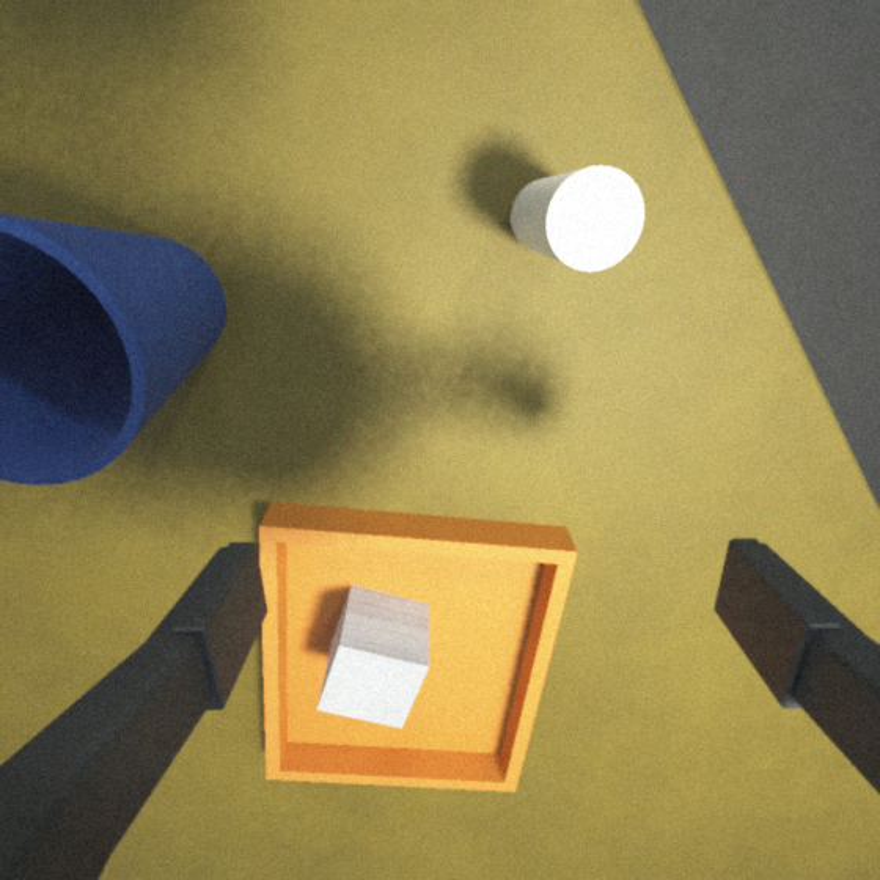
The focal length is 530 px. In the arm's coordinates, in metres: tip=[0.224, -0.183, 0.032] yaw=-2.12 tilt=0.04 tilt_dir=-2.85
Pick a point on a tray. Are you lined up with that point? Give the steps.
Tray: at (469, 641)
Going straight down, the gripper lands at: (463, 418)
Gap right in the picture ≈ 0.003 m
Gap up in the picture ≈ -0.119 m
Picture right, in the arm's axes = (cos(yaw), sin(yaw)) = (cos(-2.12), sin(-2.12)) = (-0.522, -0.853)
Picture up, in the arm's axes = (-sin(yaw), cos(yaw)) = (0.853, -0.522)
Move = gap right × picture right + gap up × picture up = 0.003 × (-0.522, -0.853) + (-0.119) × (0.853, -0.522) = (-0.103, 0.060) m
Target = tip + move = (0.224, -0.183) + (-0.103, 0.060) = (0.121, -0.123) m
Length of the move = √((-0.103)² + 0.060²) = 0.119 m
Lined up (within 0.02 m)? 0.119 ≥ 0.02, so no
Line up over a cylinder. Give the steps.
Cylinder: at (580, 217)
Going straight down, the gripper lands at: (463, 418)
Gap right in the picture ≈ 0.025 m
Gap up in the picture ≈ 0.078 m
Picture right, in the arm's axes = (cos(yaw), sin(yaw)) = (cos(-2.12), sin(-2.12)) = (-0.522, -0.853)
Picture up, in the arm's axes = (-sin(yaw), cos(yaw)) = (0.853, -0.522)
Move = gap right × picture right + gap up × picture up = 0.025 × (-0.522, -0.853) + 0.078 × (0.853, -0.522) = (0.053, -0.062) m
Target = tip + move = (0.224, -0.183) + (0.053, -0.062) = (0.277, -0.245) m
Length of the move = √(0.053² + (-0.062)²) = 0.082 m
Lined up to begin with (within 0.02 m)? 0.082 ≥ 0.02, so no
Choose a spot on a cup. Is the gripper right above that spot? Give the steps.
Cup: at (82, 348)
Going straight down, the gripper lands at: (463, 418)
Gap right in the picture ≈ -0.131 m
Gap up in the picture ≈ 0.038 m
Picture right, in the arm's axes = (cos(yaw), sin(yaw)) = (cos(-2.12), sin(-2.12)) = (-0.522, -0.853)
Picture up, in the arm's axes = (-sin(yaw), cos(yaw)) = (0.853, -0.522)
Move = gap right × picture right + gap up × picture up = -0.131 × (-0.522, -0.853) + 0.038 × (0.853, -0.522) = (0.101, 0.092) m
Target = tip + move = (0.224, -0.183) + (0.101, 0.092) = (0.325, -0.091) m
Length of the move = √(0.101² + 0.092²) = 0.137 m
Lined up (within 0.02 m)? 0.137 ≥ 0.02, so no
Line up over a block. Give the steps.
Block: at (376, 657)
Going straight down, the gripper lands at: (463, 418)
Gap right in the picture ≈ -0.038 m
Gap up in the picture ≈ -0.089 m
Picture right, in the arm's axes = (cos(yaw), sin(yaw)) = (cos(-2.12), sin(-2.12)) = (-0.522, -0.853)
Picture up, in the arm's axes = (-sin(yaw), cos(yaw)) = (0.853, -0.522)
Move = gap right × picture right + gap up × picture up = -0.038 × (-0.522, -0.853) + (-0.089) × (0.853, -0.522) = (-0.056, 0.079) m
Target = tip + move = (0.224, -0.183) + (-0.056, 0.079) = (0.168, -0.104) m
Length of the move = √((-0.056)² + 0.079²) = 0.097 m
Lined up to begin with (within 0.02 m)? 0.097 ≥ 0.02, so no
